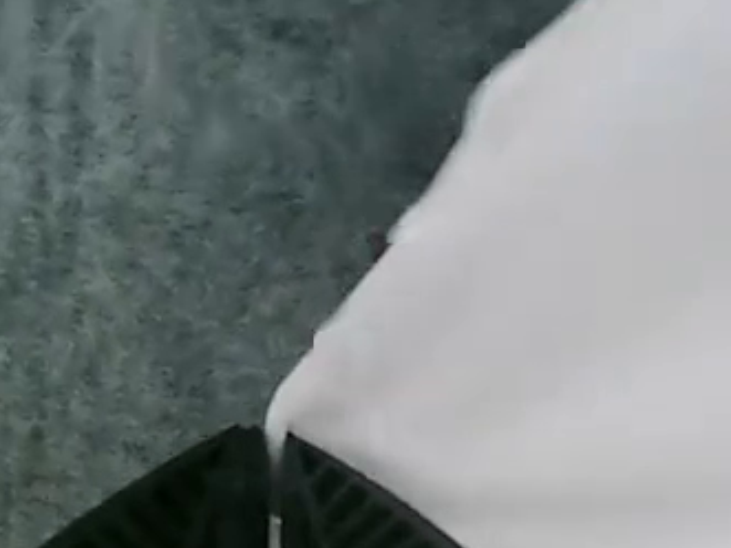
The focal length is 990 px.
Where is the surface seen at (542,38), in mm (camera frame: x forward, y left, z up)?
(152, -27, 35)

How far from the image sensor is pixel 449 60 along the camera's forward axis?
16.8cm

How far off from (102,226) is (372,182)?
0.170 feet

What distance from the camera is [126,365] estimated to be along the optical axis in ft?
0.64

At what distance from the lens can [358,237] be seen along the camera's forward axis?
0.602 feet

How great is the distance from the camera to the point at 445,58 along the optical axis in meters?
0.17

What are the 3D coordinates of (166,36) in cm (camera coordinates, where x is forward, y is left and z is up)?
(17.0, 3.4, 4.1)

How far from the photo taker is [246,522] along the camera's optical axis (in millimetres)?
121

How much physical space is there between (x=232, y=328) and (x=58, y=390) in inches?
1.56

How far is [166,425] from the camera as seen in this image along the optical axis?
7.87 inches

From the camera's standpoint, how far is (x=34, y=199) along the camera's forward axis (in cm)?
18.6

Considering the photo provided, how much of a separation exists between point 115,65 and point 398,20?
50 millimetres

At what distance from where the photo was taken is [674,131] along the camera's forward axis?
149 mm

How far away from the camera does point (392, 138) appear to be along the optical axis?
0.17 metres

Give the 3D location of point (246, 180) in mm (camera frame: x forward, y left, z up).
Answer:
(180, 22, 17)
